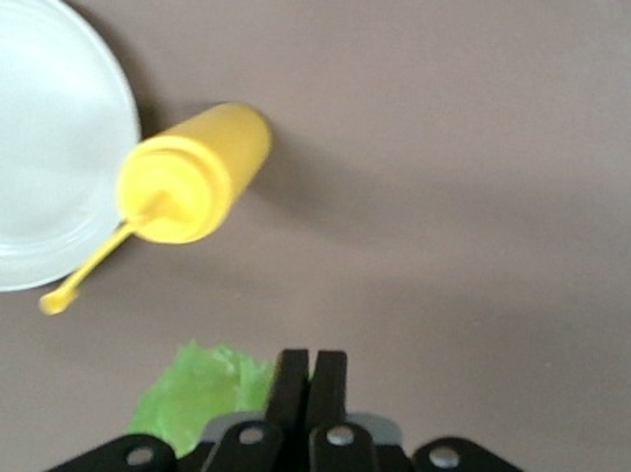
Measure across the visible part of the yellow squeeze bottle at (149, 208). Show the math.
Real size: about 3.7 cm
Opposite edges: (126, 163), (167, 242)
Size in pixels = sqrt((167 - 126)^2 + (242 - 163)^2) = 89 px
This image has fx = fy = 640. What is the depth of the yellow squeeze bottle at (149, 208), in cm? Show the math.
Distance from the camera = focal length * real size / size in pixels = 640 * 3.7 / 89 = 26.6 cm
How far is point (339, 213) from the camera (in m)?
0.405
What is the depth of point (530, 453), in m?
0.437
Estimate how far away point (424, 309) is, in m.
0.417
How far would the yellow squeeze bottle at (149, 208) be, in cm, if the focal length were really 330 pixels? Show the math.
Distance from the camera = focal length * real size / size in pixels = 330 * 3.7 / 89 = 13.7 cm
